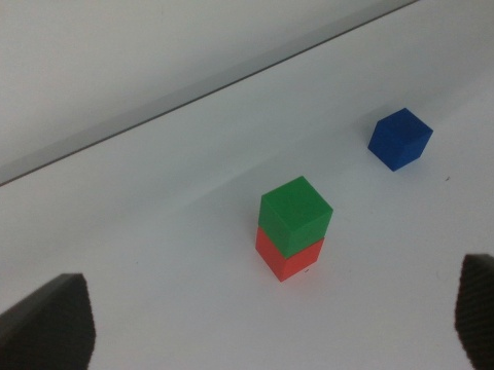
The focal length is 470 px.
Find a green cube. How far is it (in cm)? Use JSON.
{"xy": [295, 211], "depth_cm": 42.8}
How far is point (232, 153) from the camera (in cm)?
62.3
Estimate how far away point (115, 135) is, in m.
0.655
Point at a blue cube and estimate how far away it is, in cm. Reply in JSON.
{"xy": [402, 134], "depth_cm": 58.3}
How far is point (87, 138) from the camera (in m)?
0.666
